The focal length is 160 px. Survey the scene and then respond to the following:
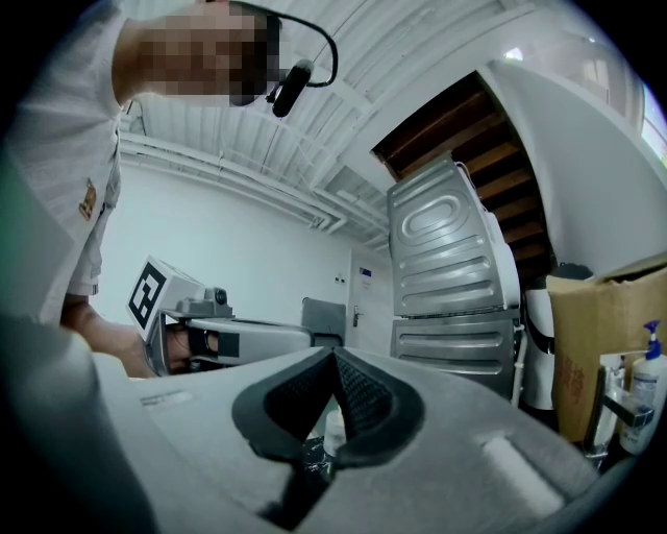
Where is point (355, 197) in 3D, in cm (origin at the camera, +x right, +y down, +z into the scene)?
(27.2, -86.8, 186.6)

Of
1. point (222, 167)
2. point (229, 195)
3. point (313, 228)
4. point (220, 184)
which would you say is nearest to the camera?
point (222, 167)

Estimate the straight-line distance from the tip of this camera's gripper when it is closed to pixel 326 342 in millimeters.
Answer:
1968

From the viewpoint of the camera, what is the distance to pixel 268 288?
1836 mm

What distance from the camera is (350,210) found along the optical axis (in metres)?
2.04

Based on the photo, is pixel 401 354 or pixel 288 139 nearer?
pixel 401 354

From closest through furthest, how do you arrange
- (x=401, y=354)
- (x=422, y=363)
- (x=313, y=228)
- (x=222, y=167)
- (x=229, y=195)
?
1. (x=422, y=363)
2. (x=401, y=354)
3. (x=222, y=167)
4. (x=229, y=195)
5. (x=313, y=228)

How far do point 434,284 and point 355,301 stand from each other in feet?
6.52

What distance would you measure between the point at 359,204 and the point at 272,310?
67.61 inches

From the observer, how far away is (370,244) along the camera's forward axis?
298.5 centimetres

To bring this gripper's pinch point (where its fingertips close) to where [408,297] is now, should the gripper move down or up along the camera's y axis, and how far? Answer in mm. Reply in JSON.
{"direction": "down", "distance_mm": 92}

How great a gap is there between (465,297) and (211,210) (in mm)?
2524

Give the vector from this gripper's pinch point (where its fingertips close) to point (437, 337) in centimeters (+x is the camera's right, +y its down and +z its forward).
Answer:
(41.1, 22.4, 41.6)

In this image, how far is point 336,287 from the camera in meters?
2.38

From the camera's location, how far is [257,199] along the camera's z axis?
192.1 cm

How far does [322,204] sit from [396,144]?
44.62 inches

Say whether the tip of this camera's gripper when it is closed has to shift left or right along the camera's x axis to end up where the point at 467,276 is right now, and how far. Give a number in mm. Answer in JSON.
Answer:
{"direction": "right", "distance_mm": 511}

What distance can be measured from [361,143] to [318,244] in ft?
4.97

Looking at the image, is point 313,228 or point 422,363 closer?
point 422,363

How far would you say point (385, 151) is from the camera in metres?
1.42

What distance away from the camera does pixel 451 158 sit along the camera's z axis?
0.62 m

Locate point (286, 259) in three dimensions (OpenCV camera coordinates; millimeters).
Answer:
(-650, -103, 2065)

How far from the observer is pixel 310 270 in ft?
7.28

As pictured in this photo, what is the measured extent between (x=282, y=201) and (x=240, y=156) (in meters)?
0.85

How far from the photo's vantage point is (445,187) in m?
0.64

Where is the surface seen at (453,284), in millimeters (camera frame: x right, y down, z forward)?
(470, 68, 529)

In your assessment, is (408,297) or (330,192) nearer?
(408,297)
